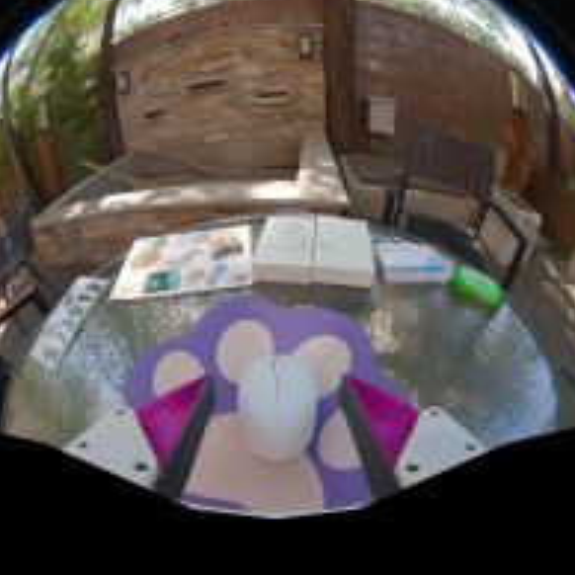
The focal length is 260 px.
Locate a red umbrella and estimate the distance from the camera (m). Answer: Can't see any red umbrella
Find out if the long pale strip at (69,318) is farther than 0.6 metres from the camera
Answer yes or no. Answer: No
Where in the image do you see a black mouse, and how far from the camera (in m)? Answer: No black mouse in view
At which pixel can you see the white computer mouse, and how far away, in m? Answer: (277,404), 0.169 metres
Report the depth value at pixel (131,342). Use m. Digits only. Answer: 0.259
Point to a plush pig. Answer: Not in frame
